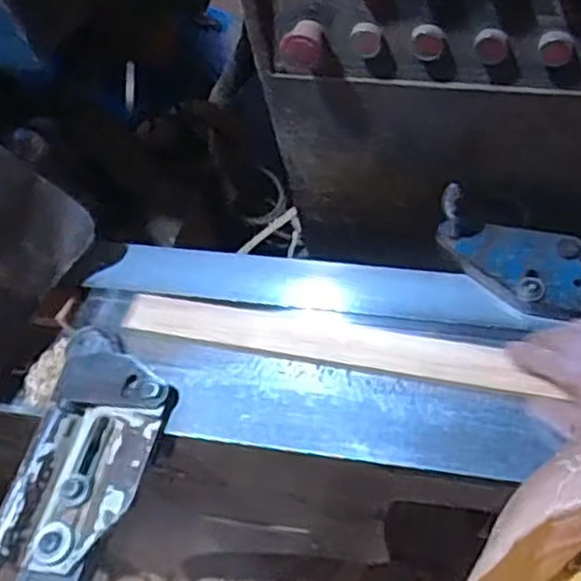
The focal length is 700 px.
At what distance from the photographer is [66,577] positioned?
68.5 cm

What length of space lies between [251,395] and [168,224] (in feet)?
1.627

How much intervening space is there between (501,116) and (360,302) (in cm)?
24.3

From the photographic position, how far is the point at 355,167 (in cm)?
74.3

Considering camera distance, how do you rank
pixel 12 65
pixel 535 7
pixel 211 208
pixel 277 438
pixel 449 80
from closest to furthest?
pixel 535 7, pixel 449 80, pixel 277 438, pixel 12 65, pixel 211 208

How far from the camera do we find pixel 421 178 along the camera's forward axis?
73.2 centimetres

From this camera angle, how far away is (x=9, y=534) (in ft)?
2.220

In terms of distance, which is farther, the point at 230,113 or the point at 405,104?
the point at 230,113

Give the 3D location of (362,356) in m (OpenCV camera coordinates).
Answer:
(0.075, 0.064, 0.718)

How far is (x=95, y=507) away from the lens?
69.5 centimetres

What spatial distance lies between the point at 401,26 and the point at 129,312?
41.9 cm

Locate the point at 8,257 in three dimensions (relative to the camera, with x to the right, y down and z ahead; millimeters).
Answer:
(-276, -37, 738)

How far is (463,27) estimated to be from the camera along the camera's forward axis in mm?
563

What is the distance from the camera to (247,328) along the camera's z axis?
0.759m

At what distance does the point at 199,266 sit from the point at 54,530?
0.281m

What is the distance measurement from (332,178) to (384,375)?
21.9 cm

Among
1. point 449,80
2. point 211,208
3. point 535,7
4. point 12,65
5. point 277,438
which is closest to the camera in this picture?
point 535,7

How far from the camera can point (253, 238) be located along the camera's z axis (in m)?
1.236

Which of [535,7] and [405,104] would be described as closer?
[535,7]

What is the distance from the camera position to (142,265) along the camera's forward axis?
0.813 meters

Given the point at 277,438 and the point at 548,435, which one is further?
the point at 277,438

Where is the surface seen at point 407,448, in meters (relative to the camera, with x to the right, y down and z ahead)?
(0.112, 0.144, 0.677)

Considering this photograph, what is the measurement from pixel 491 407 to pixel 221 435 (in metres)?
0.262
